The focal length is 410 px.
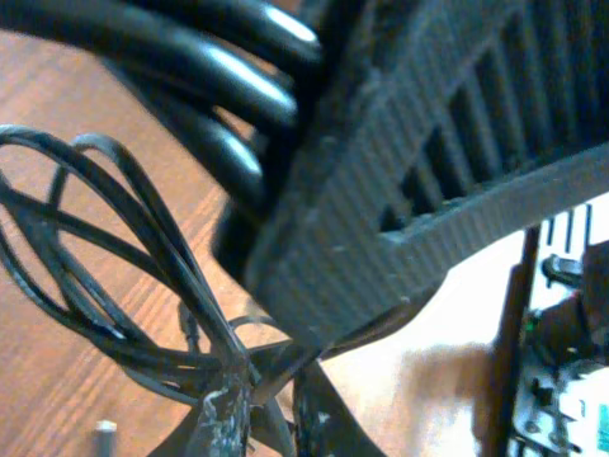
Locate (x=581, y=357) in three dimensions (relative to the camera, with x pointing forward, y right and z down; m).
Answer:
(0.362, 0.235, 0.110)

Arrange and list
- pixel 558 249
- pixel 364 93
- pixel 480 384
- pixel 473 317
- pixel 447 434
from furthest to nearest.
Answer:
pixel 558 249 > pixel 473 317 > pixel 480 384 > pixel 447 434 > pixel 364 93

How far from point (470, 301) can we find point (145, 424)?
1.091ft

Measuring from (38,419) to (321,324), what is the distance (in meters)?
0.376

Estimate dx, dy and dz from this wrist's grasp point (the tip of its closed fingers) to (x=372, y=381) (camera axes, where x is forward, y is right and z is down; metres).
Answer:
(0.285, 0.068, 0.106)

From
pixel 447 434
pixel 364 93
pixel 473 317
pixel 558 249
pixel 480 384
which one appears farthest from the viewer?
pixel 558 249

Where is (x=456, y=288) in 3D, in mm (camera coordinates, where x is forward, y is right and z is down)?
(443, 159, 63)

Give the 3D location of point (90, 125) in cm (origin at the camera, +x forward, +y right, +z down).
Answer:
(47.8, -25.7, -12.4)

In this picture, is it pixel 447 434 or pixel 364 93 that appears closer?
pixel 364 93

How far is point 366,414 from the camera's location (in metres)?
0.365

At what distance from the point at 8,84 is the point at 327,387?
0.597 metres

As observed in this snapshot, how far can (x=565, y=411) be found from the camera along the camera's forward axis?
14.47 inches

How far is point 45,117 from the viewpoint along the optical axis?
473 millimetres

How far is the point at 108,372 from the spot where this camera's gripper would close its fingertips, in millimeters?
315

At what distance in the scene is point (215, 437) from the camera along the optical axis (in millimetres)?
58

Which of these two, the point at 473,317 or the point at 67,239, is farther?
the point at 473,317

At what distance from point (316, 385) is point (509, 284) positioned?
0.436 metres

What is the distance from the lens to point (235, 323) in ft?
1.233

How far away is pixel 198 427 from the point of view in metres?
0.060

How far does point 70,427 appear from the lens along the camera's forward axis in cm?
32.2

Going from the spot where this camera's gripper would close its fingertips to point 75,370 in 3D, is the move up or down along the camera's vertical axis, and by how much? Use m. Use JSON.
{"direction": "down", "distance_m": 0.089}

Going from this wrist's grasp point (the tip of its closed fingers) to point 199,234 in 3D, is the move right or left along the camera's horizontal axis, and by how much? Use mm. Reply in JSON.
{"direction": "left", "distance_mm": 104}

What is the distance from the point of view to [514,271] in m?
0.464

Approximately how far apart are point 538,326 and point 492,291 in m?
0.064

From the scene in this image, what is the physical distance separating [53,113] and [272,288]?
54.6 cm

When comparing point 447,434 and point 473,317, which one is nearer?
point 447,434

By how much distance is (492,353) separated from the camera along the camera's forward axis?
413 mm
